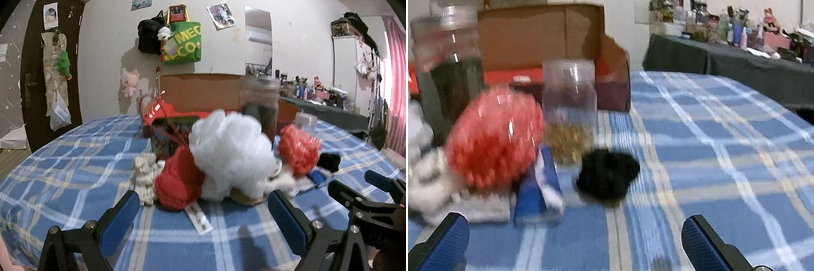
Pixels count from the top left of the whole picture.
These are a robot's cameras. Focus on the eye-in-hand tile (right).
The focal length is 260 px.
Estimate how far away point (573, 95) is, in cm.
18.8
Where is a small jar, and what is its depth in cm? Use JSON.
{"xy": [570, 110], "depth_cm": 19.2}
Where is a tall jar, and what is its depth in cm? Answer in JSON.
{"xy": [448, 72], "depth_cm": 16.9}
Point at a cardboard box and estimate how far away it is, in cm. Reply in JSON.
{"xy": [547, 43], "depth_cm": 50.8}
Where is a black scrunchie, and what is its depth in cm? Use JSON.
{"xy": [607, 175], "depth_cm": 15.7}
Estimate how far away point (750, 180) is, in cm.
17.2
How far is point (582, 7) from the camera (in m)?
0.475
